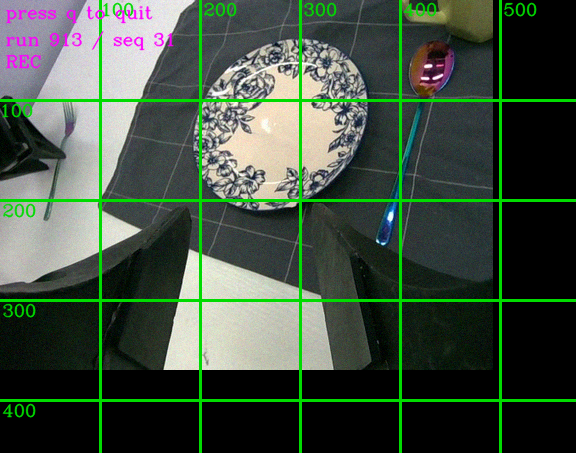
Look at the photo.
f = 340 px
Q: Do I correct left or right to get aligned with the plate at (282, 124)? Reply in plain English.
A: Right for the plate at (282, 124).
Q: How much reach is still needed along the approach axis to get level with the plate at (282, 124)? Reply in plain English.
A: Around 20.9 cm forward.
